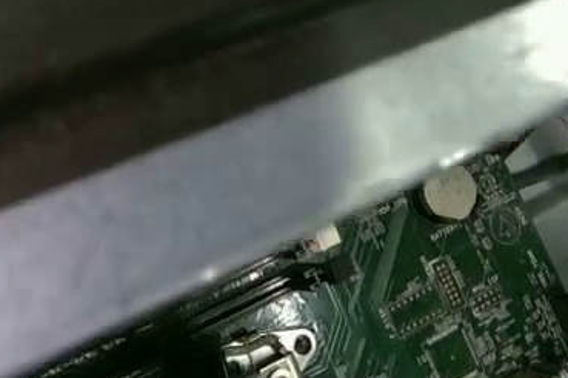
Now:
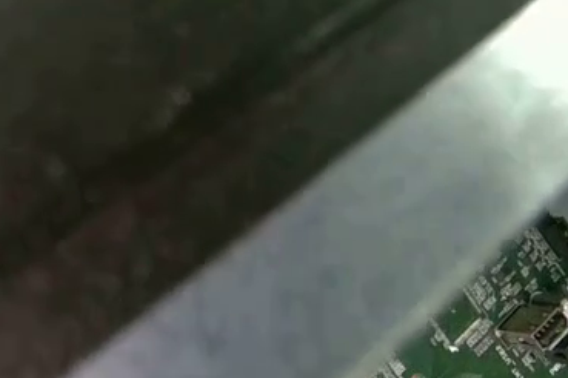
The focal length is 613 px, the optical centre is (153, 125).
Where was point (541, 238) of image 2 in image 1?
[550, 310]
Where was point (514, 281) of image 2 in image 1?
[517, 344]
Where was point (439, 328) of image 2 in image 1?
[435, 369]
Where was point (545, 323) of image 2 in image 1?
out of view
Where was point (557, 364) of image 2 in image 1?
out of view
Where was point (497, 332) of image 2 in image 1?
out of view
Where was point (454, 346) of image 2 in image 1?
out of view
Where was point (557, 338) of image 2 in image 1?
out of view
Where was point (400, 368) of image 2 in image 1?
out of view
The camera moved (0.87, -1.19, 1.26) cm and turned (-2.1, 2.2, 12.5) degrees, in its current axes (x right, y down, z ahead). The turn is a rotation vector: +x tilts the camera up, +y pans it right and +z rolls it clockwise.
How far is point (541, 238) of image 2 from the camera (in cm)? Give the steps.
Same point in image 1: (550, 310)
Lens distortion: too large to triangulate
Depth ≈ 19.9 cm
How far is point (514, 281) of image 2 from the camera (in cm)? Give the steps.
Same point in image 1: (517, 344)
Lens distortion: small
With the camera's turn undone = (517, 344) rotated by (2.1, -2.2, -12.5) degrees = (517, 236)
Shift in y = 236 − 281 = -45 px
Pixels from centre = 236 − 125 = 111 px
Depth = (focal length × move down − pixels from centre × move ahead) ÷ shift = (613 × (-1.19) − 111 × 1.26) ÷ (-45) = (-729.47 − 139.86) ÷ (-45) = -869.33 ÷ (-45) = 19.3 cm
